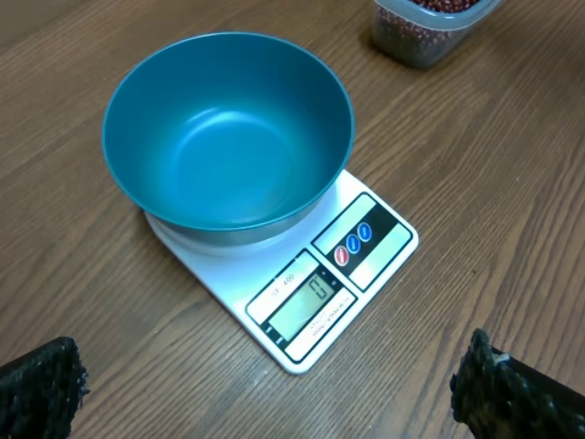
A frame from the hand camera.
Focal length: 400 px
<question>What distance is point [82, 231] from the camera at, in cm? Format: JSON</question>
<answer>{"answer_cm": 33}</answer>
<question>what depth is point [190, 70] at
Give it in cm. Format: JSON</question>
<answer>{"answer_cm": 31}</answer>
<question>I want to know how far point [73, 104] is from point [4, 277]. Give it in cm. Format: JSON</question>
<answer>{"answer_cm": 19}</answer>
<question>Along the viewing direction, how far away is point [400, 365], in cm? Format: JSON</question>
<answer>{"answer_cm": 29}</answer>
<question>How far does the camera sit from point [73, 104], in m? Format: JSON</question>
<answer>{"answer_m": 0.40}</answer>
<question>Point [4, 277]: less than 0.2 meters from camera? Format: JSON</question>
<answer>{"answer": false}</answer>
